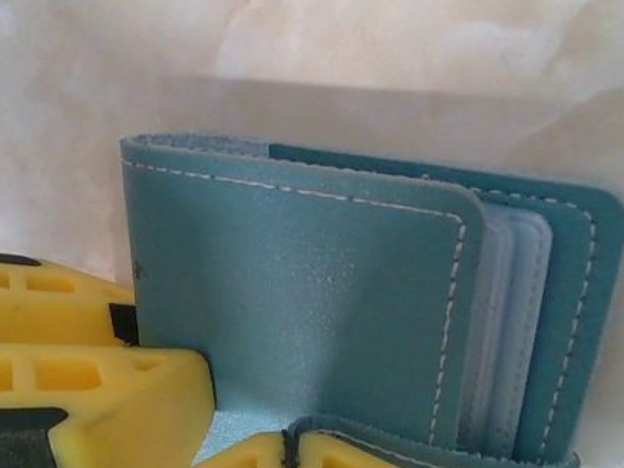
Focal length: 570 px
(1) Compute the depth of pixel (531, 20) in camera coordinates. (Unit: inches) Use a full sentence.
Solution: The estimated depth of pixel (531, 20) from the camera is 3.1 inches.
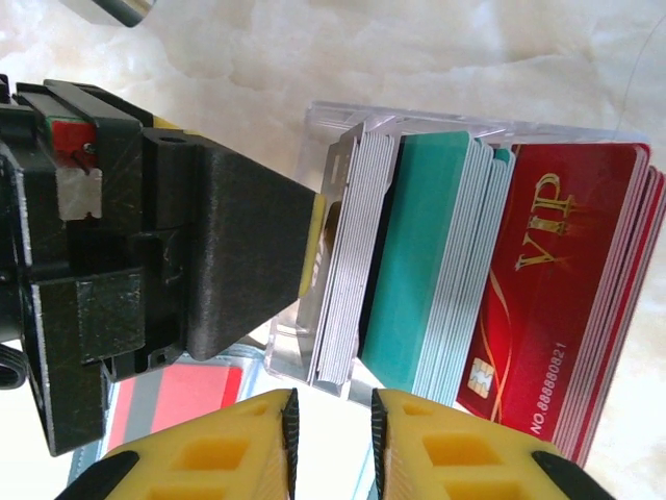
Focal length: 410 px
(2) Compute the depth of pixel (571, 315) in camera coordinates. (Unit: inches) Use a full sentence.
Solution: The estimated depth of pixel (571, 315) from the camera is 4.2 inches.
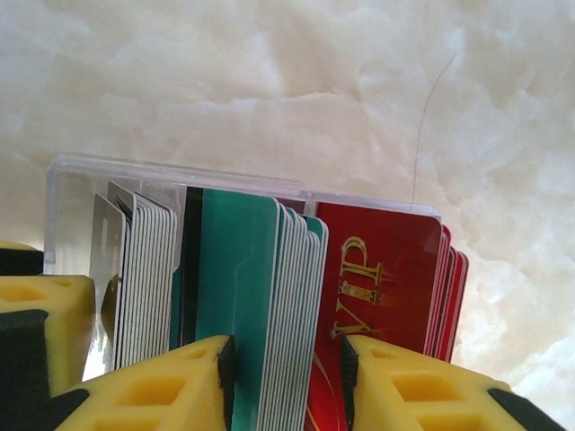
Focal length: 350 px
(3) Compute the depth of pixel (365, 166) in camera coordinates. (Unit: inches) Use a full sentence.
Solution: The estimated depth of pixel (365, 166) from the camera is 6.1 inches.
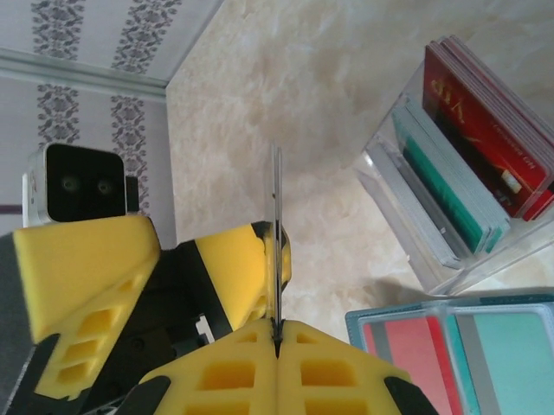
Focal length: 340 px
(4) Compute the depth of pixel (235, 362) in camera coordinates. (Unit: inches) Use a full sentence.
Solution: The estimated depth of pixel (235, 362) from the camera is 2.8 inches.
